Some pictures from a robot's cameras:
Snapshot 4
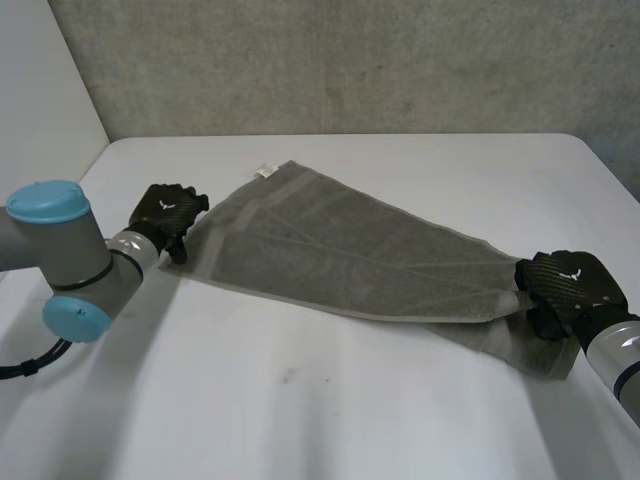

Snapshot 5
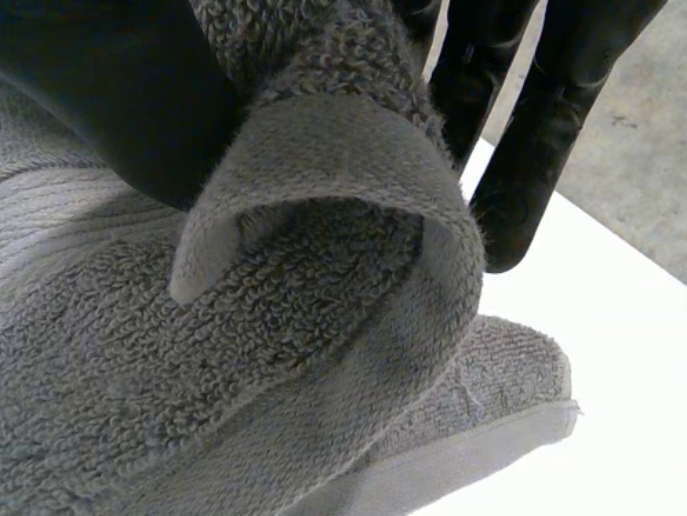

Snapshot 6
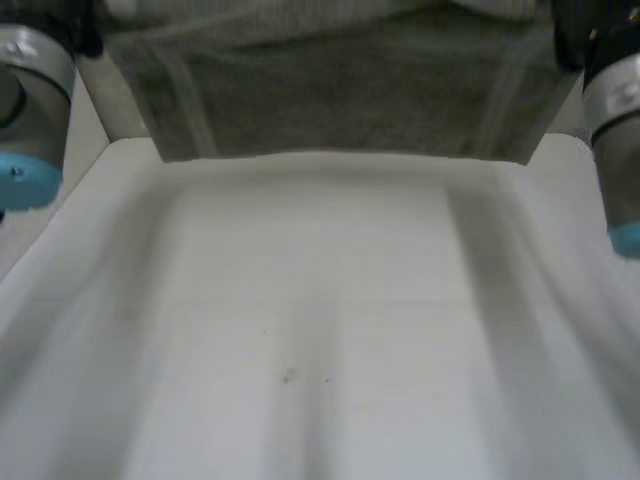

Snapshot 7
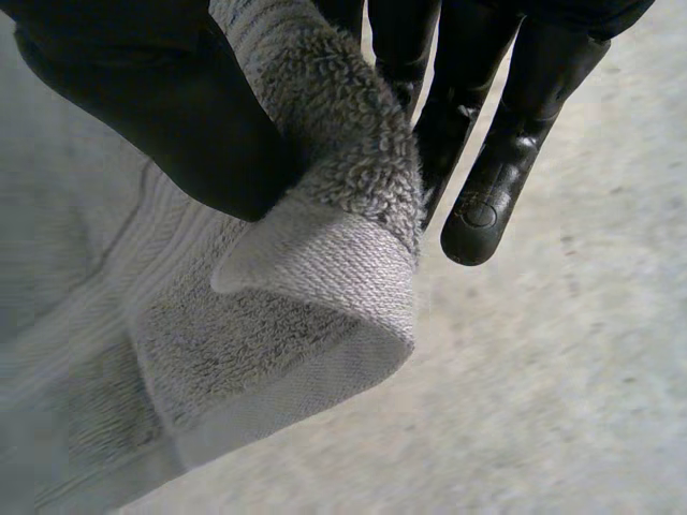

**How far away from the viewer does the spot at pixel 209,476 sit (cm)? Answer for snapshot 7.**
~56 cm.

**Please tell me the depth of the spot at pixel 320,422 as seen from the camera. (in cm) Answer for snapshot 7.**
~58 cm.

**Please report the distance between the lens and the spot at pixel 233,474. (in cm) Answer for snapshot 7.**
~56 cm.

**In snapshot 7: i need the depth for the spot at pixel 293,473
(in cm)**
~57 cm.

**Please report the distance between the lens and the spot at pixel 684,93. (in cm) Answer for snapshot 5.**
~61 cm.

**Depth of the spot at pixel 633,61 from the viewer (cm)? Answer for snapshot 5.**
~61 cm.

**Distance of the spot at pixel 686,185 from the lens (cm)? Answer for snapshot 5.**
~64 cm.

